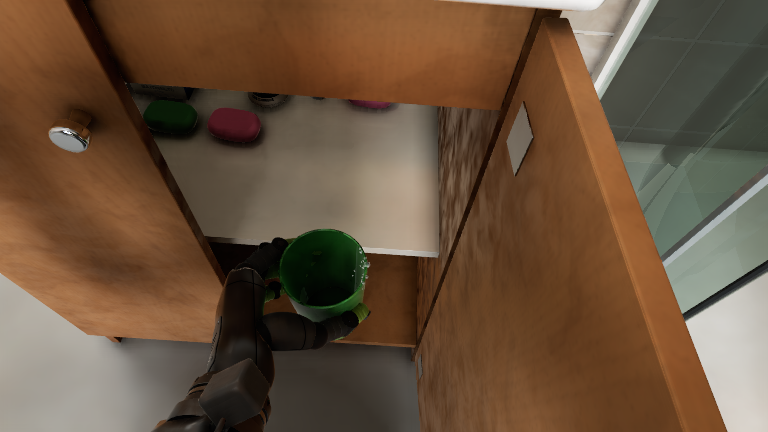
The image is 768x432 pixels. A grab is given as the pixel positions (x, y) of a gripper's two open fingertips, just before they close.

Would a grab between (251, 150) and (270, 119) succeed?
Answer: No

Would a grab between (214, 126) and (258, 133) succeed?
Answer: No

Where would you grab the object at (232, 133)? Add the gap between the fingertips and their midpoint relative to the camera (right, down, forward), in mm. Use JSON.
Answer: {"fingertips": [[205, 133], [263, 136]], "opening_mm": 89, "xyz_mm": [-232, -125, 746]}

